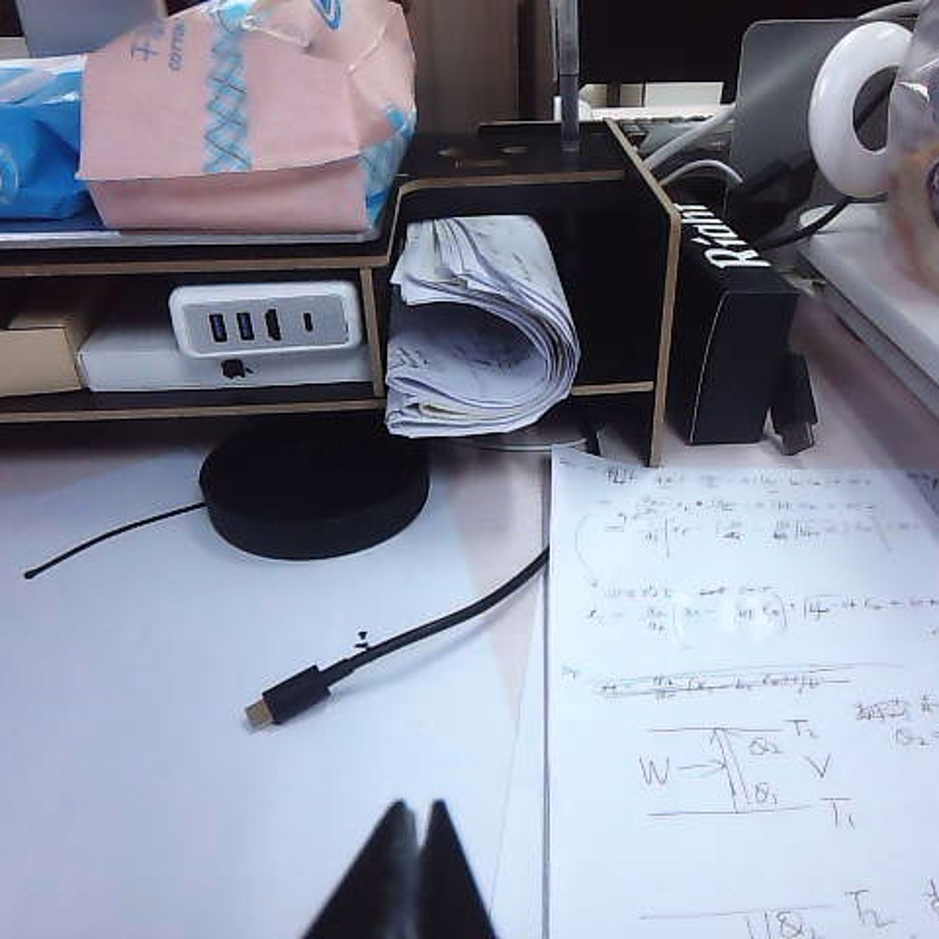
<question>By how much, and which way, is the handwritten sheet located at (810, 668) off to the side of the gripper?</question>
<answer>4.3 in to the right</answer>
<question>The handwritten sheet located at (810, 668): how far in front of the fingers, along the direction the hand points?</question>
<answer>approximately 6.6 in</answer>
